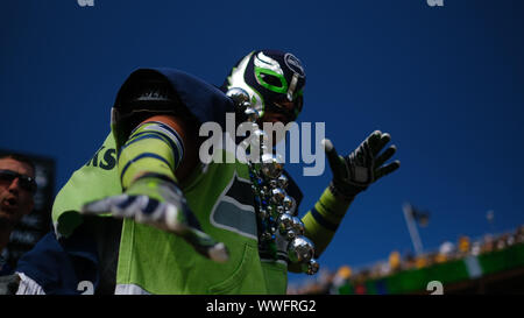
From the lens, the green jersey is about 1.97 metres away.
